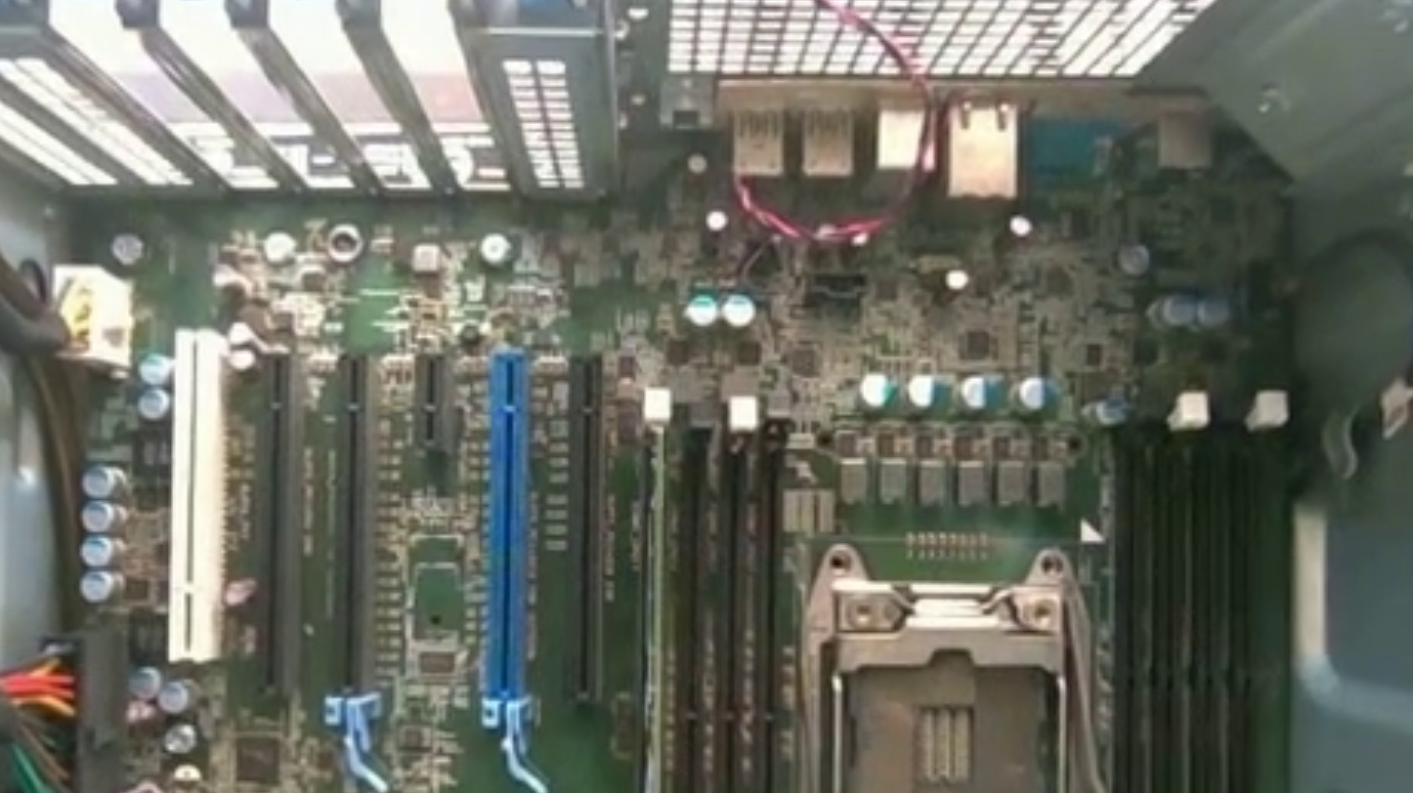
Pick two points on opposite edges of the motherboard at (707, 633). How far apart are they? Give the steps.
Physical size ≈ 30.7 cm
Edges: (133, 633), (1282, 633)
Size in pixels = 1282 − 133 = 1149 px
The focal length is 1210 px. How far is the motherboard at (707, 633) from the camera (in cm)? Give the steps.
Distance = focal length × physical size ÷ size in pixels = 1210 × 30.7 ÷ 1149 = 32.3 cm
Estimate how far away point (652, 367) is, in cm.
32.6
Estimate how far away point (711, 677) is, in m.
0.321
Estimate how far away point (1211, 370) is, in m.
0.322
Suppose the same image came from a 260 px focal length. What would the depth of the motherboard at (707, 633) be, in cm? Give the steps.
Distance = focal length × physical size ÷ size in pixels = 260 × 30.7 ÷ 1149 = 6.9 cm
